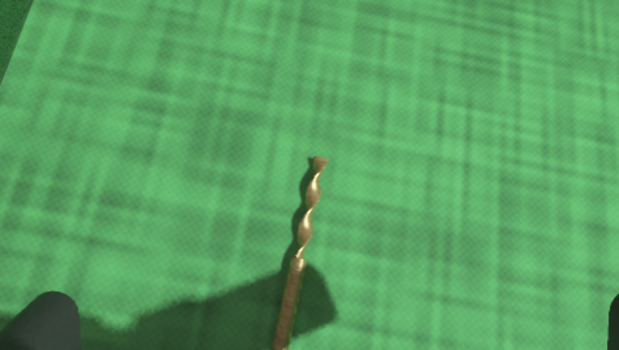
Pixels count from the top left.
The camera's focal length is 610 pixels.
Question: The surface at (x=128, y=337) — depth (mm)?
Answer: 183 mm

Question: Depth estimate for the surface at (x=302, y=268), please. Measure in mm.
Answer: 194 mm

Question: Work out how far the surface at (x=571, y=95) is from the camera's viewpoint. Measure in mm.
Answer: 239 mm

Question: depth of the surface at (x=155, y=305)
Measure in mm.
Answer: 187 mm

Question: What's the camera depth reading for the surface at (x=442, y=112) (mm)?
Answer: 226 mm

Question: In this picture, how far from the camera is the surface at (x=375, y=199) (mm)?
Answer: 211 mm

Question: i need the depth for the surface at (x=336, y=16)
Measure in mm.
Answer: 232 mm

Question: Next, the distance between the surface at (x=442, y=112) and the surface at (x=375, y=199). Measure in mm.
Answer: 44 mm

